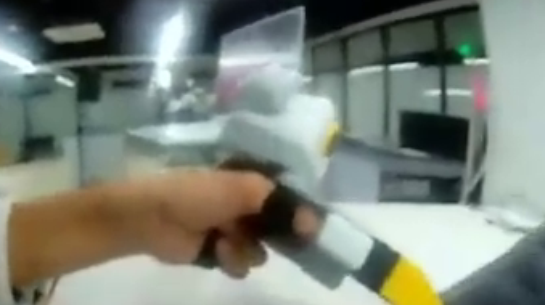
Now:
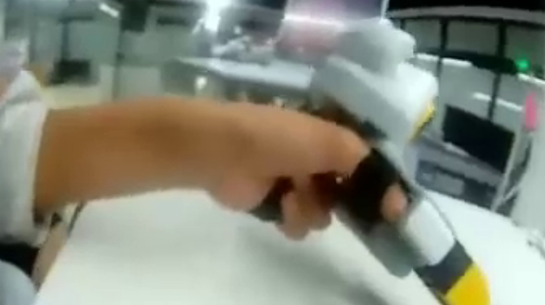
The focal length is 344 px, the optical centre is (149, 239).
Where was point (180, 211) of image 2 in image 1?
[138, 271]
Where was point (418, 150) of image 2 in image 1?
[378, 163]
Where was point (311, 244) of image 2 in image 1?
[254, 279]
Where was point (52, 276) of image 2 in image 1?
out of view
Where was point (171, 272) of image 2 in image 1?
out of view
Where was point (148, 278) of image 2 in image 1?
out of view
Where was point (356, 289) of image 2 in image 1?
out of view
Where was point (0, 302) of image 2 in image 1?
out of view
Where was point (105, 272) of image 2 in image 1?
out of view
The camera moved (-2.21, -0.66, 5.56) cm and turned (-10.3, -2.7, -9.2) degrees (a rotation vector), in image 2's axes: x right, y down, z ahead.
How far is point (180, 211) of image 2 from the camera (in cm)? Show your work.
In image 1: (138, 271)
Lens distortion: small
With the camera's turn undone = (138, 271) rotated by (10.3, 2.7, 9.2) degrees = (154, 208)
Shift in x = 154 - 180 = -26 px
Pixels from centre = 154 - 149 = 5 px
Depth = (focal length * move right - pixels from centre * move ahead) / shift = (344 * (-2.21) - 5 * 5.56) / (-26) = (-760.24 - 27.8) / (-26) = -788.04 / (-26) = 30.3 cm
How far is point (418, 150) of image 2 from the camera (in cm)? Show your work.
In image 1: (378, 163)
Lens distortion: too large to triangulate
Estimated depth ≈ 156.3 cm
